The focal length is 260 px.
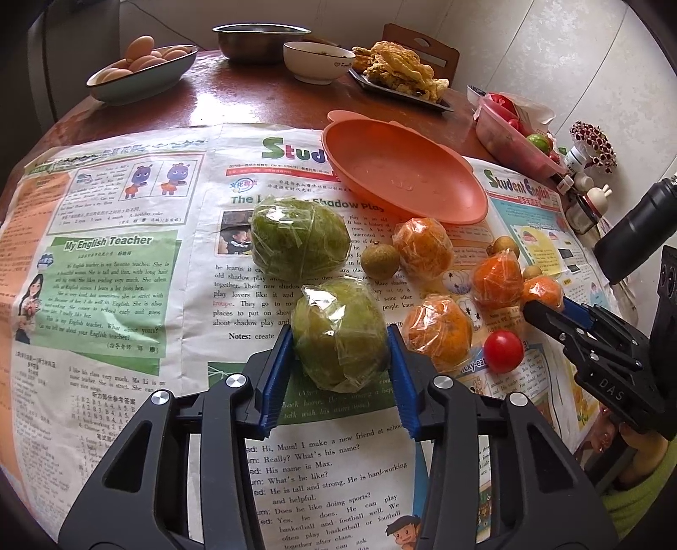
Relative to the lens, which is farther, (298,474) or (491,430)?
(298,474)

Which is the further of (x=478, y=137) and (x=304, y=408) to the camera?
(x=478, y=137)

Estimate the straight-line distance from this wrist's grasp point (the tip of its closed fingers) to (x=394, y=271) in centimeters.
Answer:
5.3

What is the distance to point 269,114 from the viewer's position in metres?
0.24

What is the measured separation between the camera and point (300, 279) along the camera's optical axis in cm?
13.2

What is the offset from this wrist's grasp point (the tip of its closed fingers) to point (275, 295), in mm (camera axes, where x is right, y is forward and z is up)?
(-34, 9, 22)

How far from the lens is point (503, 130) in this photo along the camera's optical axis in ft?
1.00

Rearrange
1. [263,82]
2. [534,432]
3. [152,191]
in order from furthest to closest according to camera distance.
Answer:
[263,82] > [152,191] > [534,432]

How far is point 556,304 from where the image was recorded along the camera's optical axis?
0.476 ft

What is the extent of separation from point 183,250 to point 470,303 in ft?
0.65

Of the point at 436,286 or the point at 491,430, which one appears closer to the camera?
the point at 491,430

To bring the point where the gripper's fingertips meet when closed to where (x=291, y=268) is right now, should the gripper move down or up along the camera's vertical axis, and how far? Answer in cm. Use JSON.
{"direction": "up", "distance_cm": 3.6}

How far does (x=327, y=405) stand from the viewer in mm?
116

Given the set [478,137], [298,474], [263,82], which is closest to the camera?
[298,474]

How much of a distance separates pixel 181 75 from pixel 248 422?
429 mm

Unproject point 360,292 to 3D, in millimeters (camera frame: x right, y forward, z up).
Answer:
(10, 113, -9)

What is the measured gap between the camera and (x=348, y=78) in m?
0.38

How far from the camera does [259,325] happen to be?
0.13 metres

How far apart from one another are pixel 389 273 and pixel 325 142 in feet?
0.36

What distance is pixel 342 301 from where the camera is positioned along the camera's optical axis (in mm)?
107

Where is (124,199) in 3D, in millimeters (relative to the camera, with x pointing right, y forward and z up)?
(-162, 143, 54)

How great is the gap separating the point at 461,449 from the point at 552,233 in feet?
1.27

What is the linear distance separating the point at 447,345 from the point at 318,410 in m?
0.07

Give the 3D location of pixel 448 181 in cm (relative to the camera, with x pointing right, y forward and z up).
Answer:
(11.2, 23.8, 9.1)

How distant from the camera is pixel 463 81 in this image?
2.953 ft

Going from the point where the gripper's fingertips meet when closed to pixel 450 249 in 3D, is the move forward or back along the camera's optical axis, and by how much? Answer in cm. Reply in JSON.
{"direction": "forward", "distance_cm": 1.9}

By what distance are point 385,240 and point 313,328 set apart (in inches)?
3.99
